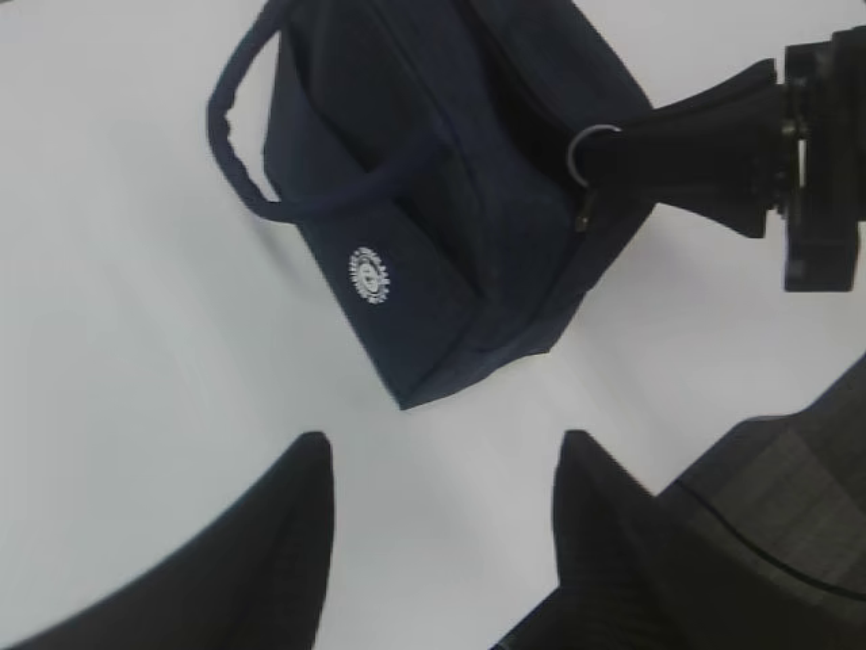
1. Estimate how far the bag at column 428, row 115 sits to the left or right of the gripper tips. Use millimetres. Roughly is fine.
6 left
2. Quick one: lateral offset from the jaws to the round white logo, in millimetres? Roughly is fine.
40 left
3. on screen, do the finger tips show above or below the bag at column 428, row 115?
below
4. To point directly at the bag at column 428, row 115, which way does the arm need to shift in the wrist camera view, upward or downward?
up
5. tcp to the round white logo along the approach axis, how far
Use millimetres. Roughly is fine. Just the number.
255
